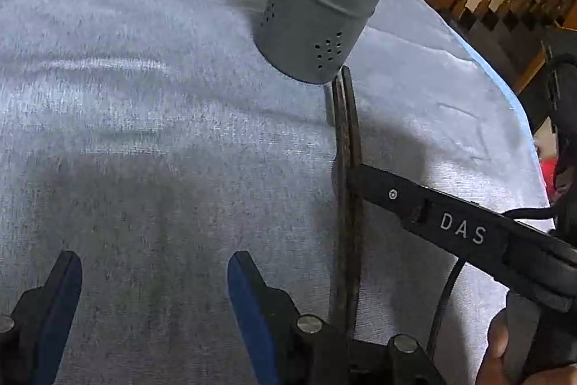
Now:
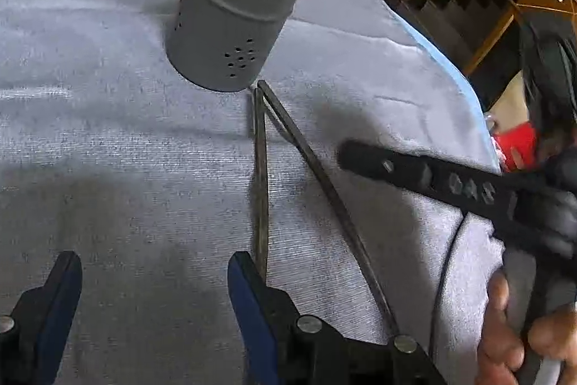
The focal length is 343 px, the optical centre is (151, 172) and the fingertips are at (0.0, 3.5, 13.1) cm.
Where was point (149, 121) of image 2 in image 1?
[244, 102]
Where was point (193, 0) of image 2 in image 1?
out of view
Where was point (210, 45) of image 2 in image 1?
[302, 36]
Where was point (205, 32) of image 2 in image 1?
[298, 23]
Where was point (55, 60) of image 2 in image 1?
[150, 38]
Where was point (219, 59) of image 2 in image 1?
[309, 50]
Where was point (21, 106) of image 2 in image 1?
[121, 76]
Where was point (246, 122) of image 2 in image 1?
[328, 113]
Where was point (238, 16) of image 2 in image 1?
[330, 10]
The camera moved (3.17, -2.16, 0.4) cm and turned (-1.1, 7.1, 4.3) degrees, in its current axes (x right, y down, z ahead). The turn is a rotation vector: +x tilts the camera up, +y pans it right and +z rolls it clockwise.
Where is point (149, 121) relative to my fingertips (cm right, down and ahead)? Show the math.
Match in image 1: (244, 102)
Lens distortion: too large to triangulate
Estimated depth ~ 21.8 cm
Right of the camera = (x - centre x) * depth / focal length = (149 - 151) * 21.8 / 343 = -0.1 cm
Down from the camera = (y - centre y) * depth / focal length = (121 - 172) * 21.8 / 343 = -3.2 cm
From the fingertips = (right, down, depth) - fingertips = (-0.1, -3.2, 21.8) - (0.0, 3.5, 13.1) = (-0.1, -6.7, 8.7) cm
Between the fingers? no
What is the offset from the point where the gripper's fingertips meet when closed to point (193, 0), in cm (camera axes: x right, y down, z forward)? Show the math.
Match in image 1: out of view, so can't triangulate
Estimated depth ~ 19.9 cm
Right of the camera ~ 2.7 cm
Down from the camera ~ -11.0 cm
From the fingertips = (right, down, depth) - fingertips = (2.7, -11.0, 19.9) - (0.0, 3.5, 13.1) = (2.7, -14.5, 6.8) cm
Between the fingers? no
